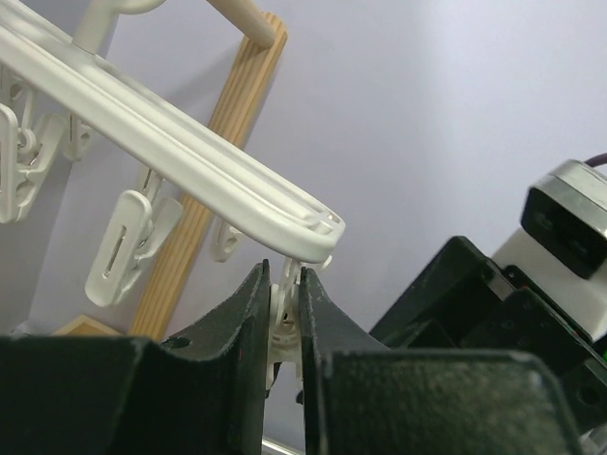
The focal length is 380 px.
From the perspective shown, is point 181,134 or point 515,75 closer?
point 181,134

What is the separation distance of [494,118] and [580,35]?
0.14m

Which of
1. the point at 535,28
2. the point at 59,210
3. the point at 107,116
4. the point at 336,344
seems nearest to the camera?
the point at 336,344

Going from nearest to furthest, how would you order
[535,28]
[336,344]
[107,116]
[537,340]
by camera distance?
[336,344] → [107,116] → [537,340] → [535,28]

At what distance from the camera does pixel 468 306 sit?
0.667ft

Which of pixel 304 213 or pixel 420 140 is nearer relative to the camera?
pixel 304 213

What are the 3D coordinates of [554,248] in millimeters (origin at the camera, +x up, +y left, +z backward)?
(-10, -119, -178)

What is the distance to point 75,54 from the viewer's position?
0.20 meters

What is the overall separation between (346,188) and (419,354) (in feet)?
1.72

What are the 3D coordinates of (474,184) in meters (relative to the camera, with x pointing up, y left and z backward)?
(0.062, -0.242, -0.534)

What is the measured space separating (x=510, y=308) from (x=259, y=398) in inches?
5.58

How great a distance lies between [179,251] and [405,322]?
411 mm

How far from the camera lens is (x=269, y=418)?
2.186 ft

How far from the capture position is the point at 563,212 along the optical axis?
6.21 inches

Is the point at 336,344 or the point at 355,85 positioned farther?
the point at 355,85

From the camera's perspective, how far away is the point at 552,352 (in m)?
0.17

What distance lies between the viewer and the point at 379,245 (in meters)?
0.57

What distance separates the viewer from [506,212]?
541mm

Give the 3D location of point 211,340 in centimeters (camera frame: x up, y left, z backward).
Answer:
(-2.3, 1.9, -7.7)

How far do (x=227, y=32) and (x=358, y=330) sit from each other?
519mm

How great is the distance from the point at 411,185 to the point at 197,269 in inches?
13.85

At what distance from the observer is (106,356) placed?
0.108 feet

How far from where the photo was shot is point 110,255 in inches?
5.83
